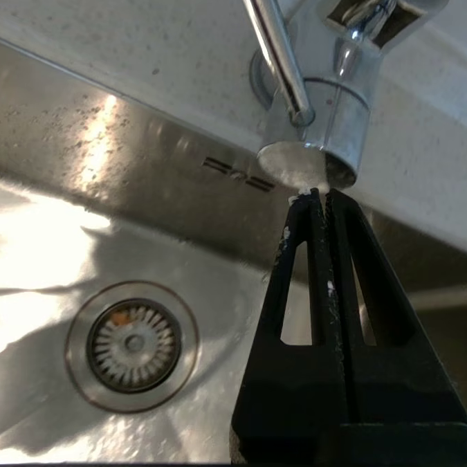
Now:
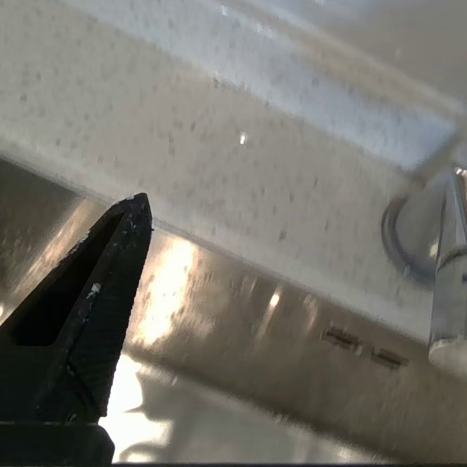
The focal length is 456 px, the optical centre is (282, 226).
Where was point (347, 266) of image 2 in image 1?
[210, 98]
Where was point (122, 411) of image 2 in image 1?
[39, 238]
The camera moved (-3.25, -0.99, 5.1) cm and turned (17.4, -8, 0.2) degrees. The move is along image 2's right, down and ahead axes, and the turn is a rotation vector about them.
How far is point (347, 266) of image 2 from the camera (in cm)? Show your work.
Same point in image 1: (210, 98)
Lens distortion: small
Corrected for the turn = (210, 98) rotated by (-17.4, 8, -0.2) degrees = (276, 241)
Disparity in x = 276 − 347 = -71 px
Pixels from centre = 276 − 282 = -6 px
Depth = (focal length × move right − pixels from centre × move ahead) / disparity = (456 × (-3.25) − (-6) × 5.1) / (-71) = (-1482 − (-30.6)) / (-71) = -1451.4 / (-71) = 20.4 cm
